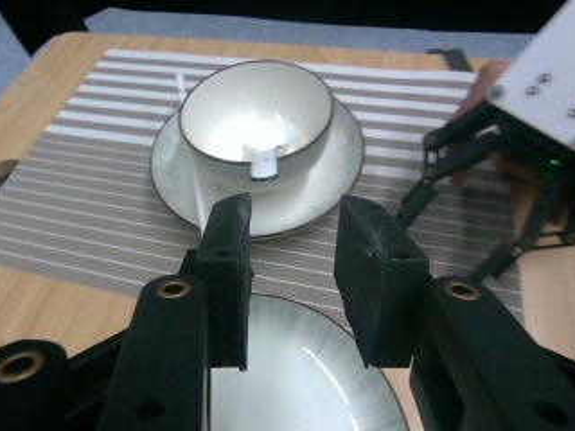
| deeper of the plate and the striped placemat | The striped placemat |
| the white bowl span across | 0.112 meters |
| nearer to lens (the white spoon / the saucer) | The white spoon |
